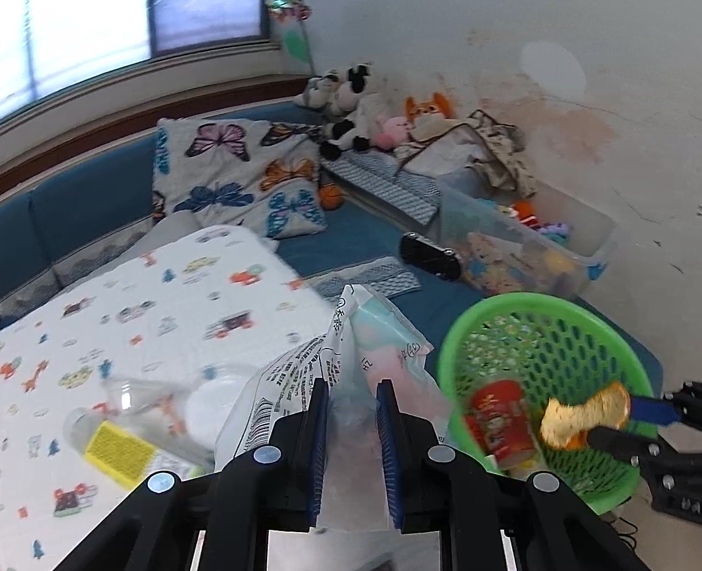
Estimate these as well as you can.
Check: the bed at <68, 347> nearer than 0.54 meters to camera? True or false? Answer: true
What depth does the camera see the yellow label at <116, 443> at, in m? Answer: approx. 0.188 meters
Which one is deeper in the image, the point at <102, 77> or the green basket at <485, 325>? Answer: the point at <102, 77>
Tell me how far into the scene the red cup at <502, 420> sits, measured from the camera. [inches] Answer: approx. 15.2 inches
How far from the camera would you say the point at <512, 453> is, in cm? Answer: approx. 35.6 centimeters
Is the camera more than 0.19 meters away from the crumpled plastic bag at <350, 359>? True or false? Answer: false
